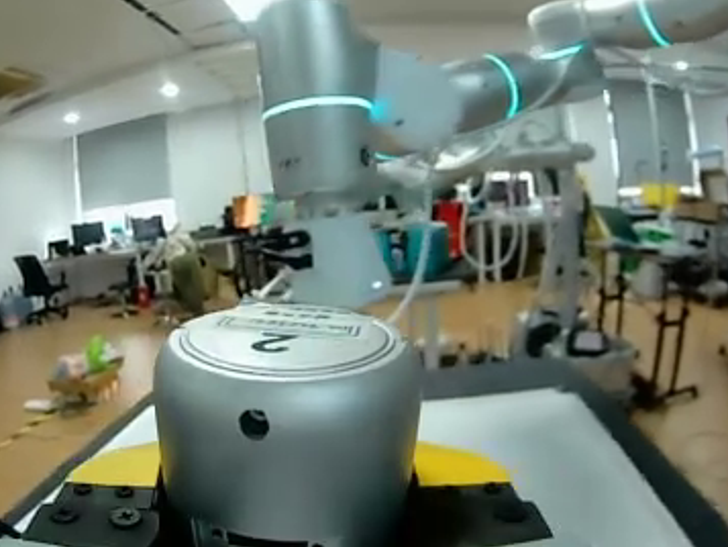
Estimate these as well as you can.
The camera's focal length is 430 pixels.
- Find the distance between the probe at pixel column 286, row 450 and the camera.
- 0.06m.
- Guess how far the spot at pixel column 153, row 301 is from the lens.
- 4.72m.
- Is the spot at pixel column 378, row 431 nearer the camera than the spot at pixel column 37, row 417, or is it the reverse?
- The spot at pixel column 378, row 431.
- Work out how far the spot at pixel column 98, row 194 is from the camera's viewpoint.
- 4.76m.
- Which of these two is further from the camera: the spot at pixel column 521, row 319, the spot at pixel column 129, row 288?
- The spot at pixel column 129, row 288.
